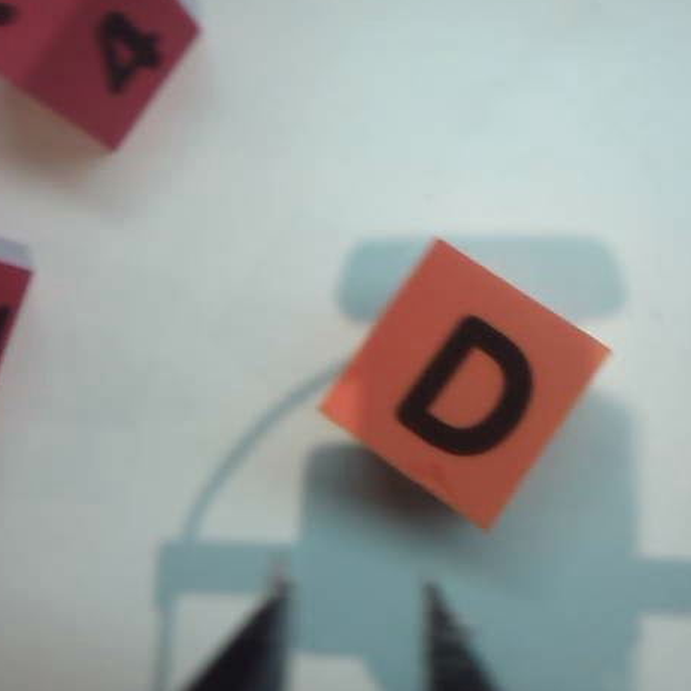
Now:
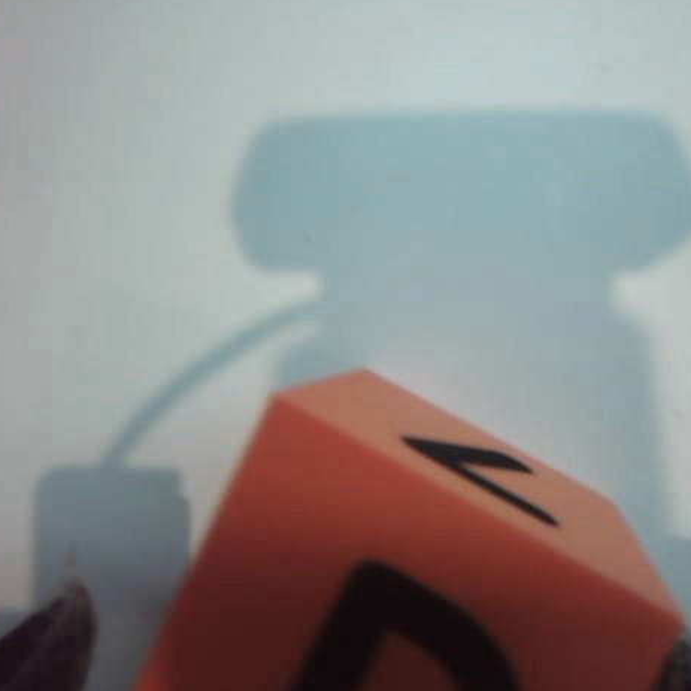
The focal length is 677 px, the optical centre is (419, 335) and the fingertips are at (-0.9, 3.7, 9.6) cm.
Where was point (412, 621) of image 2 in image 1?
[486, 343]
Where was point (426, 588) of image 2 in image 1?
[495, 328]
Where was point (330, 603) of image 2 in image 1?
[447, 333]
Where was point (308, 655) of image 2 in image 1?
[432, 357]
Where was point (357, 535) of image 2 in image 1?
[464, 301]
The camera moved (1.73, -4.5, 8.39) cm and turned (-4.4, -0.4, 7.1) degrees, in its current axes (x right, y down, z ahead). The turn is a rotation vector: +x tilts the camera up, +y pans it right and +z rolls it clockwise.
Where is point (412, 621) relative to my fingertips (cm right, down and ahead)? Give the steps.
Match in image 1: (486, 343)
Lens distortion: small
With the camera's turn undone = (486, 343) rotated by (4.4, 0.4, -7.1) degrees = (488, 282)
Shift in y = 282 - 621 = -339 px
Pixels from centre = 282 - 335 = -53 px
Depth = (focal length · move down - pixels from centre · move ahead) / shift = (677 · (-4.5) - (-53) · 8.39) / (-339) = (-3046.5 - (-444.67)) / (-339) = -2601.83 / (-339) = 7.7 cm
Right of the camera = (x - centre x) · depth / focal length = (412 - 419) · 7.7 / 677 = -0.1 cm
Down from the camera = (y - centre y) · depth / focal length = (621 - 335) · 7.7 / 677 = 3.3 cm
Offset = (right, down, depth) - fingertips = (-0.1, 3.3, 7.7) - (-0.9, 3.7, 9.6) = (0.8, -0.4, -1.9) cm
If I closed now, would that point be between the fingertips? maybe
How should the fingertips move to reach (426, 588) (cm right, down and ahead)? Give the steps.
Match in image 1: (495, 328)
Lens distortion: small
With the camera's turn undone = (495, 328) rotated by (4.4, 0.4, -7.1) degrees = (495, 266)
Shift in y = 266 - 588 = -322 px
Pixels from centre = 266 - 335 = -69 px
Depth = (focal length · move down - pixels from centre · move ahead) / shift = (677 · (-4.5) - (-69) · 8.39) / (-322) = (-3046.5 - (-578.91)) / (-322) = -2467.59 / (-322) = 7.7 cm
Right of the camera = (x - centre x) · depth / focal length = (426 - 419) · 7.7 / 677 = 0.1 cm
Down from the camera = (y - centre y) · depth / focal length = (588 - 335) · 7.7 / 677 = 2.9 cm
Offset = (right, down, depth) - fingertips = (0.1, 2.9, 7.7) - (-0.9, 3.7, 9.6) = (1.0, -0.8, -1.9) cm
If I closed now, would that point be between the fingertips? maybe
